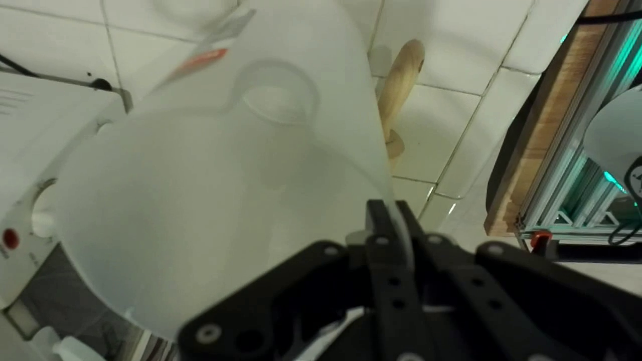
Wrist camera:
- deeper of the point at 139,54 and the point at 492,256: The point at 139,54.
- lens-to-point at 511,318 distance: 0.082 m.
- true distance the point at 390,222 to the point at 484,29: 0.223 m.
- farther target (the point at 456,109, the point at 552,209): The point at 552,209.
- Distance (the point at 511,318, the point at 552,209): 0.583 m.
- farther from viewpoint the point at 484,29 vs the point at 390,222: The point at 484,29.
- d(the point at 139,54, the point at 456,109): 0.286 m.
